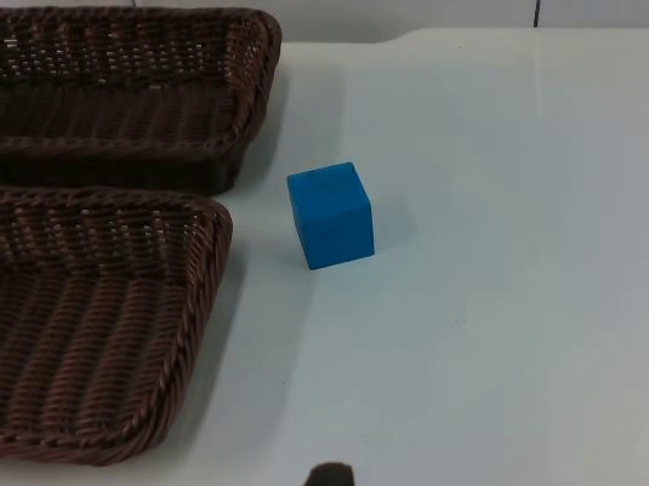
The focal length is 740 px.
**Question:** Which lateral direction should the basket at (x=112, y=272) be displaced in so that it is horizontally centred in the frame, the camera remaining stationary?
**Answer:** right

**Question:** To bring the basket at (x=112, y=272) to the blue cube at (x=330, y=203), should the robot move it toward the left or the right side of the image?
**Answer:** right

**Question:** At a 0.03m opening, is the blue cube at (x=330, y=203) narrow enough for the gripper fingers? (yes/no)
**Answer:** No.

